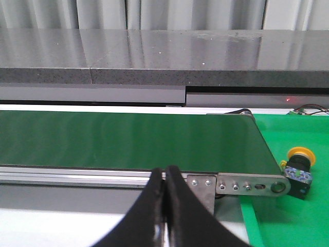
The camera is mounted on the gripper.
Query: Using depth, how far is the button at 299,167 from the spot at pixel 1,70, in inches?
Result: around 26.0 in
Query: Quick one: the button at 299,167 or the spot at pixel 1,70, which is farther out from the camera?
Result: the spot at pixel 1,70
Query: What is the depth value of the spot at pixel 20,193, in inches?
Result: around 14.5 in
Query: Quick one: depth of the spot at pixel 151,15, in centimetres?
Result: around 115.3 cm
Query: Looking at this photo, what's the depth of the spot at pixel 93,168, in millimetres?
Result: around 307 mm
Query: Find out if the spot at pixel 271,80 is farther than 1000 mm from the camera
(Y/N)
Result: N
